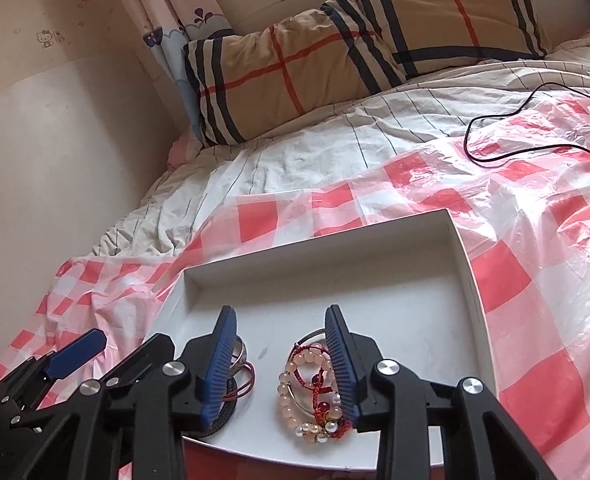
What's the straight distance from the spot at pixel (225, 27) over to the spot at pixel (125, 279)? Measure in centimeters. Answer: 88.0
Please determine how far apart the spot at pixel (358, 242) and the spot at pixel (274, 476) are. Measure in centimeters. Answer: 19.3
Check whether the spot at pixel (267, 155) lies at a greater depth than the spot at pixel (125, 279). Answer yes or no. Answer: yes
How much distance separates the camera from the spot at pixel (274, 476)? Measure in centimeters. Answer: 13.4
